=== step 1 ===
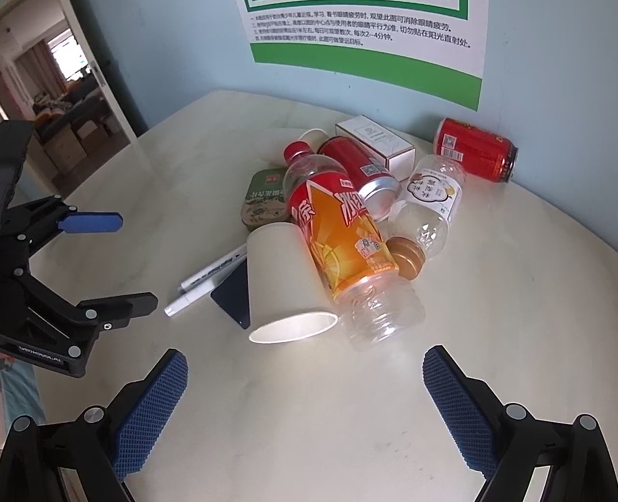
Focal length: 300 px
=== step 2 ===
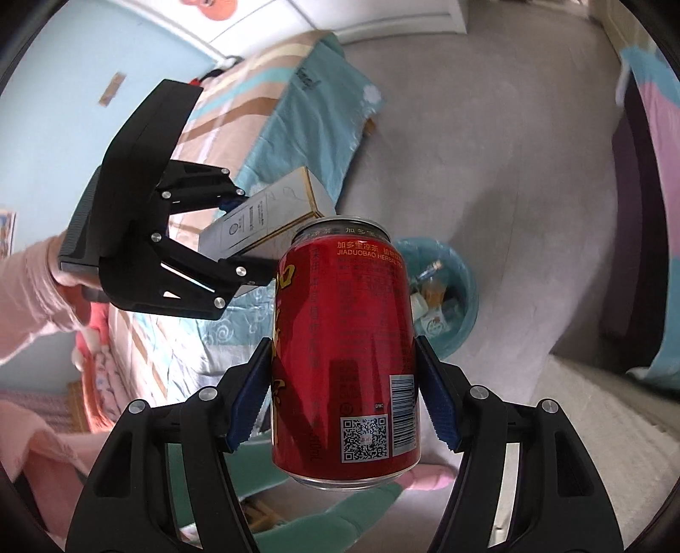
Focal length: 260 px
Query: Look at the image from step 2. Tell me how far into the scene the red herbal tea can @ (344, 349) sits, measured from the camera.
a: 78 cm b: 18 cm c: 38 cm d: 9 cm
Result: d: 9 cm
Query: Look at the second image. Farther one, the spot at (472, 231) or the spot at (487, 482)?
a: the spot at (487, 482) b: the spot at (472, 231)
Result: b: the spot at (472, 231)
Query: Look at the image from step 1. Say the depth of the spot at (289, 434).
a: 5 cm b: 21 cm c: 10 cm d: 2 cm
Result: b: 21 cm
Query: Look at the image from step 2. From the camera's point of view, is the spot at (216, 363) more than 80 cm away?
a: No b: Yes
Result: a: No
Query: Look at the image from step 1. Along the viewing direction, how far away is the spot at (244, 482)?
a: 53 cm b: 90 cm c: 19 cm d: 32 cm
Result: c: 19 cm
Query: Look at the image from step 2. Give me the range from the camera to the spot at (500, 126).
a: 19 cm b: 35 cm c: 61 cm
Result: c: 61 cm
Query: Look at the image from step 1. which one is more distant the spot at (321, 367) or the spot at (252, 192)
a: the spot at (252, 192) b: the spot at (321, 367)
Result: a: the spot at (252, 192)
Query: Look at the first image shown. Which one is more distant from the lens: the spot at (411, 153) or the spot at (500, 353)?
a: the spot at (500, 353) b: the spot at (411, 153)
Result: b: the spot at (411, 153)
